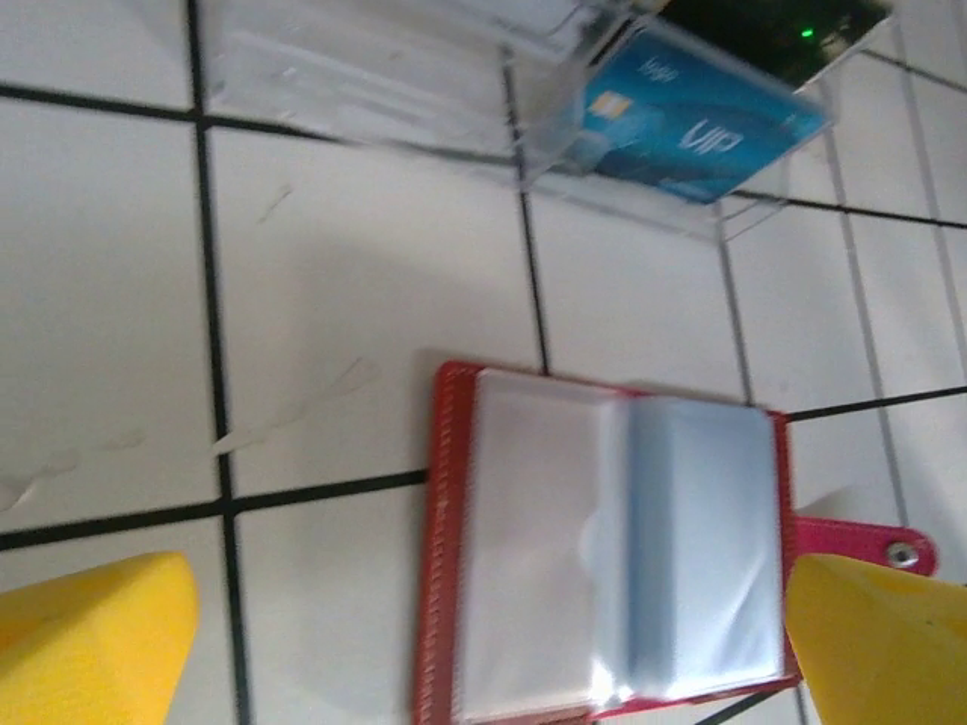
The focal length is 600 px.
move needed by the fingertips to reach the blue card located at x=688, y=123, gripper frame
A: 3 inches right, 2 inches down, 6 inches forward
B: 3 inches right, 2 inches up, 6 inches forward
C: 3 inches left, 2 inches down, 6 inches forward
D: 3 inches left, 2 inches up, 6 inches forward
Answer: B
